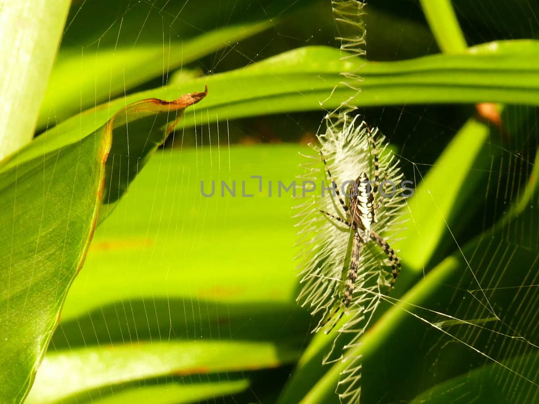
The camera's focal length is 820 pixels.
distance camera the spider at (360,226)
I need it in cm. approximately 20.1 centimeters
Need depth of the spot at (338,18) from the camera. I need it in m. approximately 0.193 meters
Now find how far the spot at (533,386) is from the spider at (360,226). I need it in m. approximately 0.069 meters
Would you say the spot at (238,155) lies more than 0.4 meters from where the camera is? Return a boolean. false
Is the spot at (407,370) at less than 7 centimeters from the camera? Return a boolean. false
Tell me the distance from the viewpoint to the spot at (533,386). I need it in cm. approximately 14.2 centimeters
